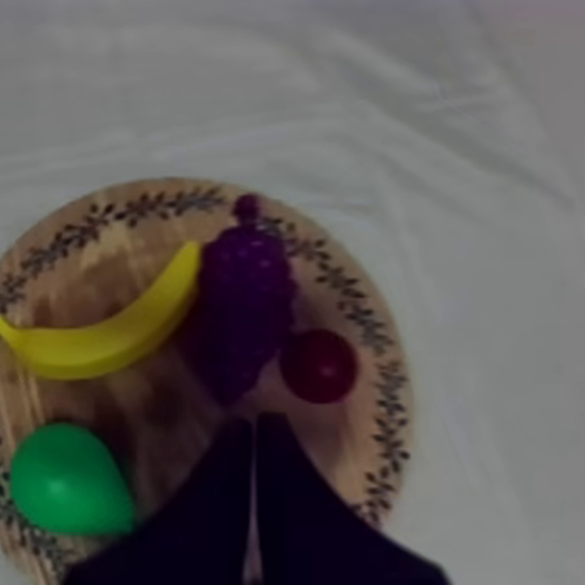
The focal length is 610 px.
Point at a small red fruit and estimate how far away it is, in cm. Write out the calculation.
Location: (318, 358)
Opposite edges: (280, 366), (357, 366)
Span in the image = 357 - 280 = 77 px
Real span ≈ 4.9 cm
Distance = focal length * real span / span in the image = 610 * 4.9 / 77 = 38.8 cm
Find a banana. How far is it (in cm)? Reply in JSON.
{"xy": [67, 353], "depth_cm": 34.7}
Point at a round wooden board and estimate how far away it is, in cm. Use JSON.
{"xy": [84, 260], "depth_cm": 39.2}
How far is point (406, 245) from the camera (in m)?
0.44
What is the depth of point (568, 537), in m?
0.40
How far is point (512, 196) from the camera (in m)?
0.47
